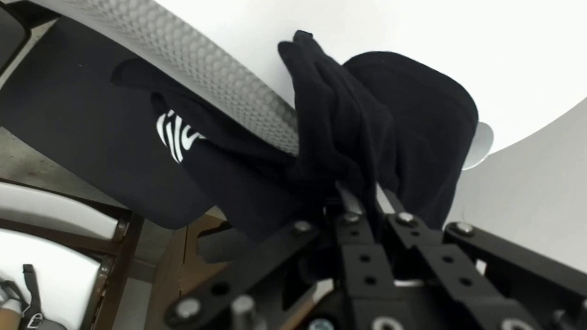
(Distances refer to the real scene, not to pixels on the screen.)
As the crow flies, the spot at pixel [1, 309] to the spot at pixel [227, 234] is 0.553 m.
The range from the camera to the spot at pixel [78, 43] is 0.681 m.
Taking depth into account, the spot at pixel [241, 316] and the spot at pixel [78, 43] are 0.776 m apart.
From where the picture was taken, the spot at pixel [500, 306] is about 0.078 m away.
The distance from the spot at pixel [156, 287] to the spot at pixel [367, 287] is 1.394 m.
The depth of the spot at pixel [1, 309] is 0.781 m.
